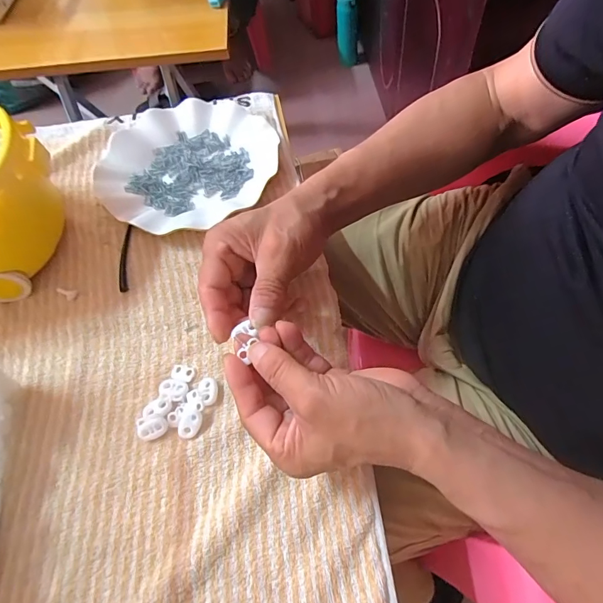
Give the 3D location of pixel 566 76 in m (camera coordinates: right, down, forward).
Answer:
(0.196, -0.166, 0.277)

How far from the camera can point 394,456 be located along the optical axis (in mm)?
223

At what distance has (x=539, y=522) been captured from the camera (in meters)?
0.21

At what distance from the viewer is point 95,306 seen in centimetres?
38.7

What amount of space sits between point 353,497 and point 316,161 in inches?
39.34

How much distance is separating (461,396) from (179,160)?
391 mm

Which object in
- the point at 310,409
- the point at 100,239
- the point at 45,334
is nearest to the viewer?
the point at 310,409

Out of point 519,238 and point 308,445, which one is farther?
point 519,238

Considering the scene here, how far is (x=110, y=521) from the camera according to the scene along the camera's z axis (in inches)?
11.89

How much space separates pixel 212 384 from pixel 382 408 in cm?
16.0

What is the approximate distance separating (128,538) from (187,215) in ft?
0.92

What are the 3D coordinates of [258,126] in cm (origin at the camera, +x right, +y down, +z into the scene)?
(-4.5, -19.4, 45.1)

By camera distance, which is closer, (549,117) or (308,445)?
(308,445)

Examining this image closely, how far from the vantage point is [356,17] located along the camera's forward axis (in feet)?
4.11

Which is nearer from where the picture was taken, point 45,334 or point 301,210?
point 301,210

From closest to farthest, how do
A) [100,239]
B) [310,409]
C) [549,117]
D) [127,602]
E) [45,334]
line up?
[310,409], [127,602], [549,117], [45,334], [100,239]

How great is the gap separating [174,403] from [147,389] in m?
0.03

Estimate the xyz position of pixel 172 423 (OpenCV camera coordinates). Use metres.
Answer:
(-0.099, 0.095, 0.324)

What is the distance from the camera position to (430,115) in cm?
36.3

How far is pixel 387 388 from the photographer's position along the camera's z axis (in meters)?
0.24

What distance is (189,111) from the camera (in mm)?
480

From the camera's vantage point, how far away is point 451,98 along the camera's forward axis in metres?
0.36

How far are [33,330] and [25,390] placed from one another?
55 mm
